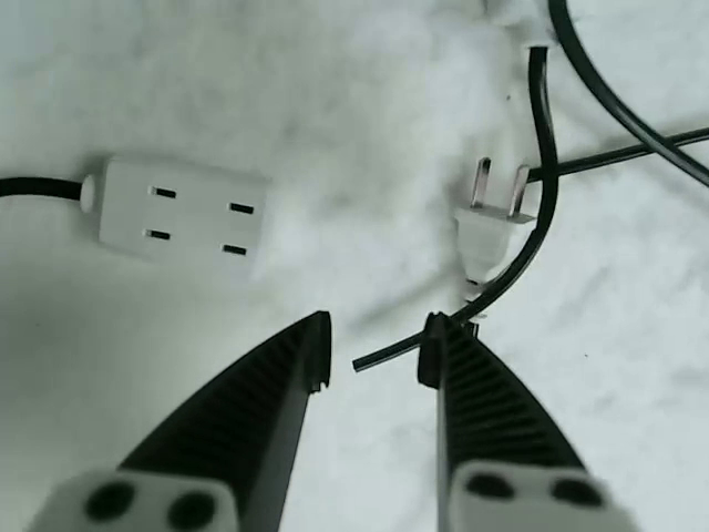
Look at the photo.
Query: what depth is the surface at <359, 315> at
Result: 172 mm
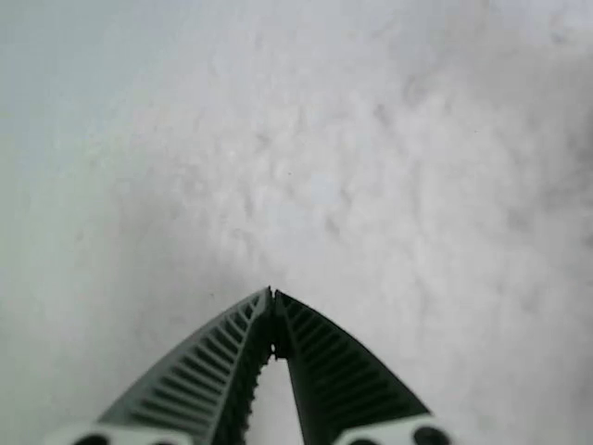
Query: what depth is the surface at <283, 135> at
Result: 171 mm
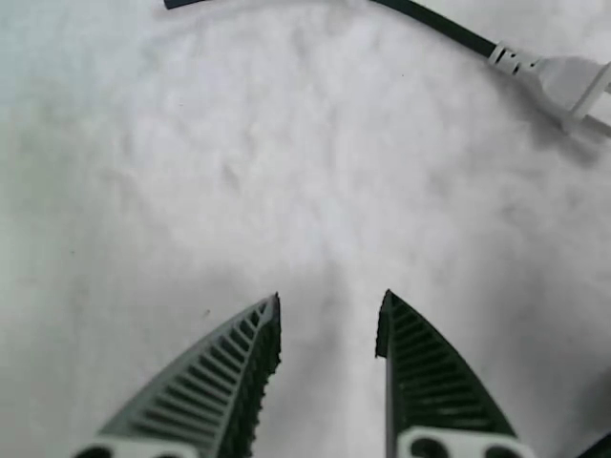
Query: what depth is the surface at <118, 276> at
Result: 131 mm
